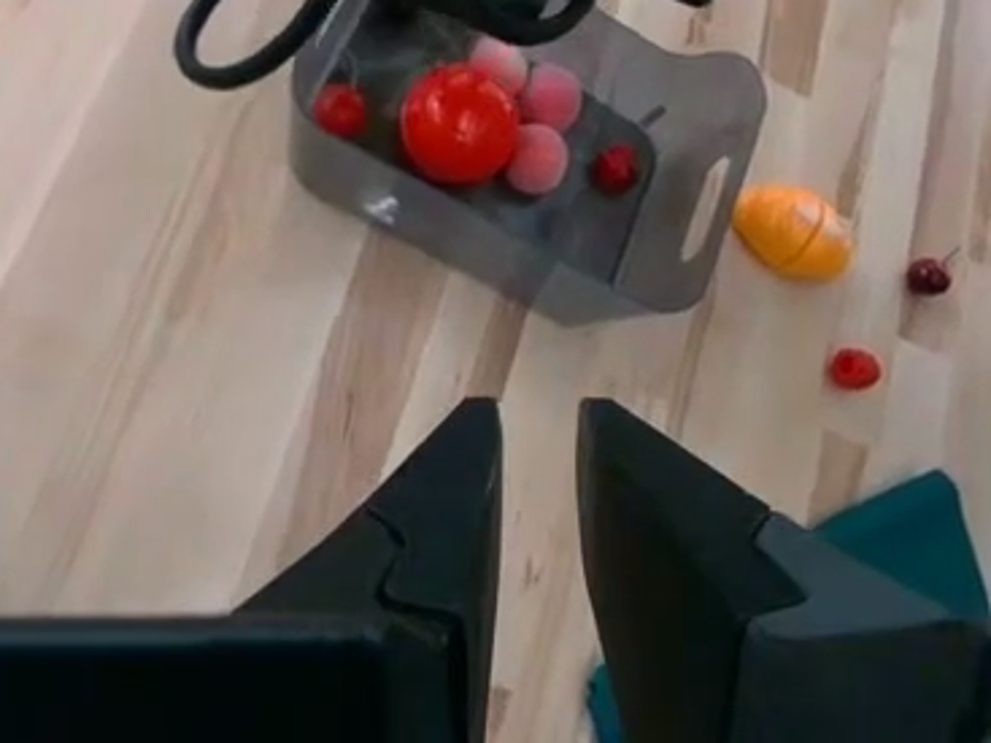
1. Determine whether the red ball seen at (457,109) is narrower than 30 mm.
Nope
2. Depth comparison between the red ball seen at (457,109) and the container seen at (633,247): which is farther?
container
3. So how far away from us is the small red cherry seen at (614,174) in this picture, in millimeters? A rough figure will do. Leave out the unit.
452
